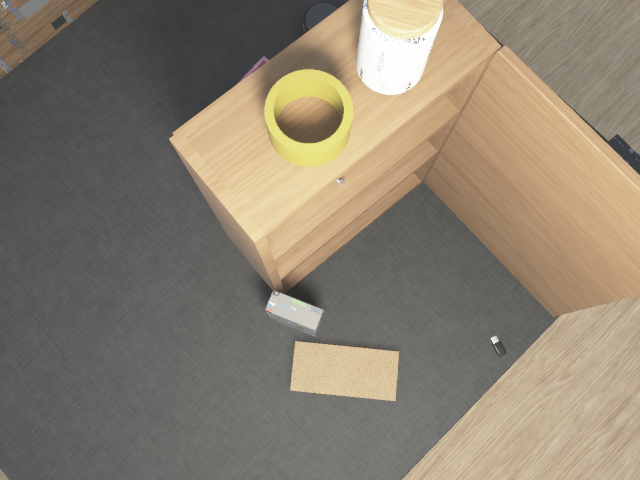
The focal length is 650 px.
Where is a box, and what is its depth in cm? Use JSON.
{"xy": [344, 371], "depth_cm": 118.1}
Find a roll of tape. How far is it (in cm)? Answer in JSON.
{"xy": [307, 88], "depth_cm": 73.0}
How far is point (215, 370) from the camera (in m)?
1.201
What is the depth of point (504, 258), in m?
1.217
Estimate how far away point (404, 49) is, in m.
0.643
